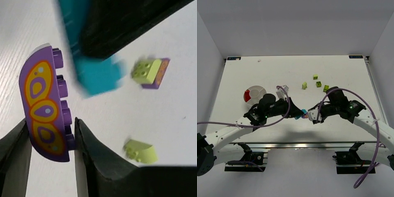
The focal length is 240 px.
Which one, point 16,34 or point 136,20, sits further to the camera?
point 16,34

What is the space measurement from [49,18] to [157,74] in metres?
0.214

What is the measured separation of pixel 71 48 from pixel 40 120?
1.57 inches

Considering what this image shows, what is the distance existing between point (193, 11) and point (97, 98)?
0.325m

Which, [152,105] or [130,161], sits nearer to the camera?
[130,161]

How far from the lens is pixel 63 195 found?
0.031 metres

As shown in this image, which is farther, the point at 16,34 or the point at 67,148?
the point at 16,34

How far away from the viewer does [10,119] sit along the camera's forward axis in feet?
0.963

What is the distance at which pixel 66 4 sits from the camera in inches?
4.11

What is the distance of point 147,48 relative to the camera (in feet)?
1.505

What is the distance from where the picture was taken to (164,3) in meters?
0.101

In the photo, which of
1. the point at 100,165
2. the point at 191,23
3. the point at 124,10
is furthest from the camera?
the point at 191,23

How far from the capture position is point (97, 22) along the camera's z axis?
10.3 centimetres

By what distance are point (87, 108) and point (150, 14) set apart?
0.920ft

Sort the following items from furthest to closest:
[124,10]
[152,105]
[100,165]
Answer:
[152,105] > [124,10] > [100,165]

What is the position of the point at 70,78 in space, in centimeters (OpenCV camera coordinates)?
(-4.2, -3.0, 34.9)

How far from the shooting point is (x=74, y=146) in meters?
0.126

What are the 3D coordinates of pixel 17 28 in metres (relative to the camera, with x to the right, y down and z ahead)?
(-0.103, -0.090, 0.291)

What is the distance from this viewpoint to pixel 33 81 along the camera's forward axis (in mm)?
112

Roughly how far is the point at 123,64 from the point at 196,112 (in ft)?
0.865

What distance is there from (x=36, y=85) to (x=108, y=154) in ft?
0.158

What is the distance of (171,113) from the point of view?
523mm

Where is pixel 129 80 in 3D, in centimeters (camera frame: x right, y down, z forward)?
(5.5, -3.1, 43.4)
